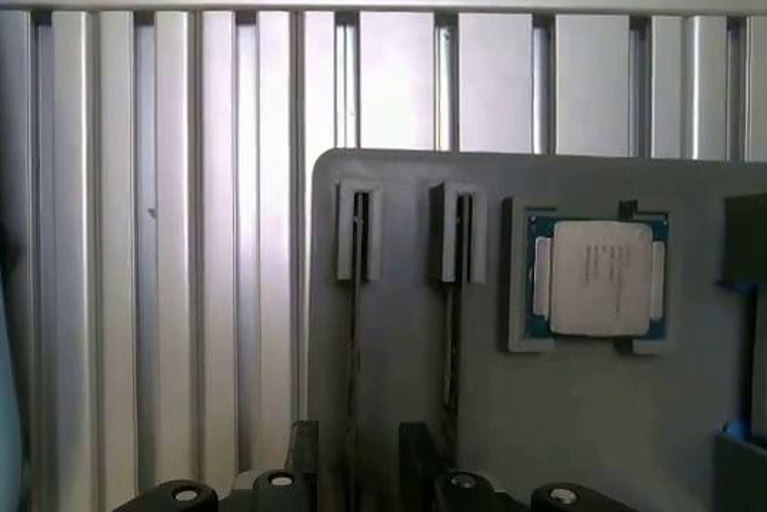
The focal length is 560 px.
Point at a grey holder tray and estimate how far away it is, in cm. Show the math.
Location: (419, 268)
Endpoints: (310, 368), (747, 368)
Apparent size = 747 - 310 = 437 px
True size: about 17.2 cm
Distance from the camera = focal length * true size / apparent size = 560 * 17.2 / 437 = 22.0 cm
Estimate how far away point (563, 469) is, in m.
0.22
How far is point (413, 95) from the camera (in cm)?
22.4
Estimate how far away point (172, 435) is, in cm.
22.4
